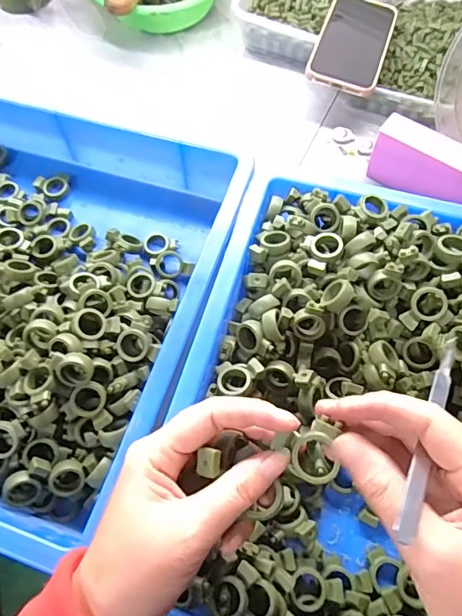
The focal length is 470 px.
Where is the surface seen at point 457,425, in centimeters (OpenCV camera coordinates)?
(11.1, 5.7, 23.0)

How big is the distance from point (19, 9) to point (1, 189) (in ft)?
1.03

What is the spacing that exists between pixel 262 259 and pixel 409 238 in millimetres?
121

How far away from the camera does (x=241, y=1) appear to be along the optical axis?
0.57 meters

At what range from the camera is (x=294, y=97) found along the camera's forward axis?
0.60 m

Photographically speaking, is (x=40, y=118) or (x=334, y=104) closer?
(x=40, y=118)

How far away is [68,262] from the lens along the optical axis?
451mm

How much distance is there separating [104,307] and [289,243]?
0.17m

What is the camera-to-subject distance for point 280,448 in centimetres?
25.8

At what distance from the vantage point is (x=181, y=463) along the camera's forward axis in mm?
258

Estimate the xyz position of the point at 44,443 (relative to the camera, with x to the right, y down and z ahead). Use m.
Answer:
(-0.147, 0.106, 0.371)

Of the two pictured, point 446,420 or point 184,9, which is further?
point 184,9

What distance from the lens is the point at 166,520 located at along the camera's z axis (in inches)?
9.19

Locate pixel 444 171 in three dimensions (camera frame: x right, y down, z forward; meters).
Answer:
(0.211, -0.134, 0.452)

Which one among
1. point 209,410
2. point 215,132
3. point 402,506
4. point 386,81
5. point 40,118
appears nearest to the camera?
point 402,506

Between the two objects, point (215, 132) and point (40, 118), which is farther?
point (215, 132)

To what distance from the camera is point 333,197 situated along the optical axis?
0.42m

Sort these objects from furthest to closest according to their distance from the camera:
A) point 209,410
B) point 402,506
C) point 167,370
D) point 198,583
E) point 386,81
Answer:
1. point 386,81
2. point 167,370
3. point 198,583
4. point 209,410
5. point 402,506

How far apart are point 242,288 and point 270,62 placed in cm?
37.0

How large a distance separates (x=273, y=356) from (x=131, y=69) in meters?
0.44

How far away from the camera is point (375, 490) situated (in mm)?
226

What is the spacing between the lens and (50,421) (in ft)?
1.20

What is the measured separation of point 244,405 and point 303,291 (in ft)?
0.48
